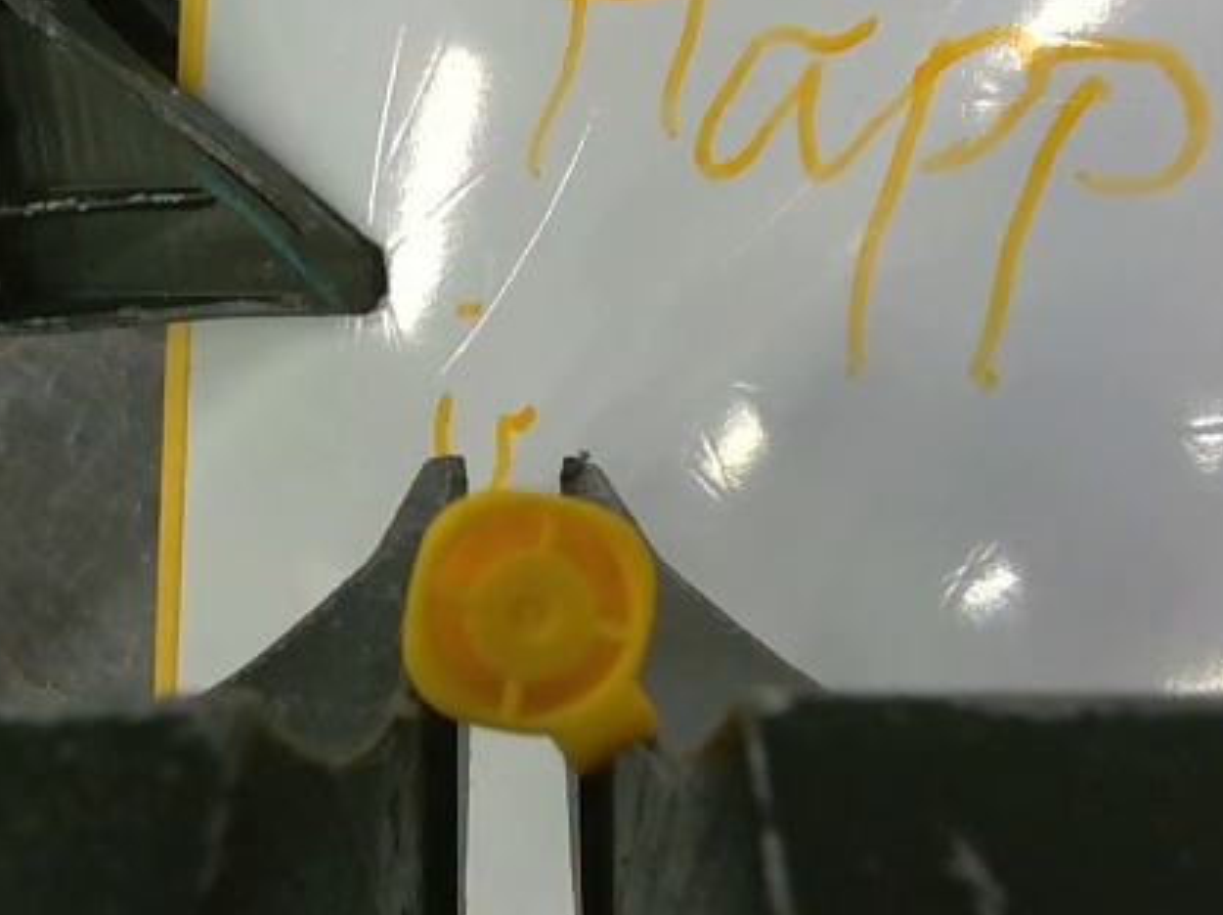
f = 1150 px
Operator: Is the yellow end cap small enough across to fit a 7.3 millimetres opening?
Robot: No.
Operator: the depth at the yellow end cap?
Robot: 81 millimetres.
